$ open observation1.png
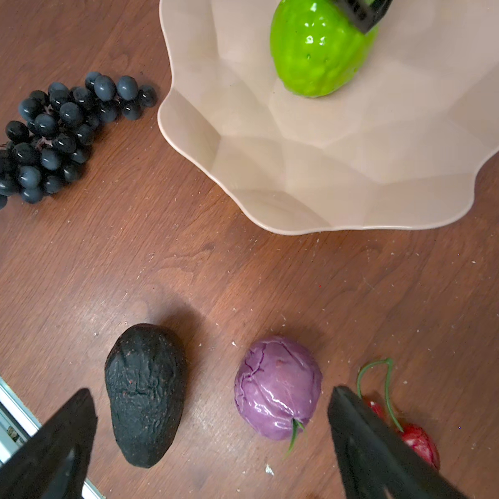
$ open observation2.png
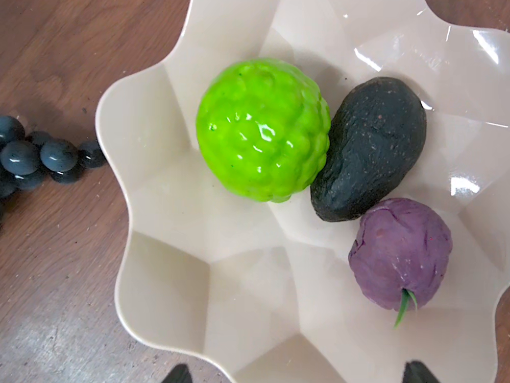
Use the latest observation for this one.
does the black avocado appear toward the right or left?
Right.
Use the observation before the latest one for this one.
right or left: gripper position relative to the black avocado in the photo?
Right.
